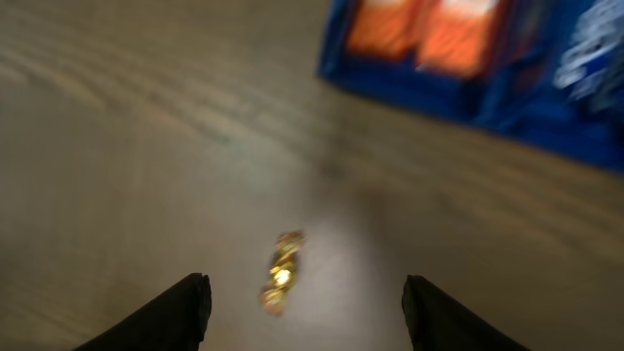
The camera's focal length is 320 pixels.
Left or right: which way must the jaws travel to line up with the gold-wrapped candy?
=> Left, as far as I can tell.
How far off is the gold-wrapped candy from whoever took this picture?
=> The depth is 22.6 centimeters.
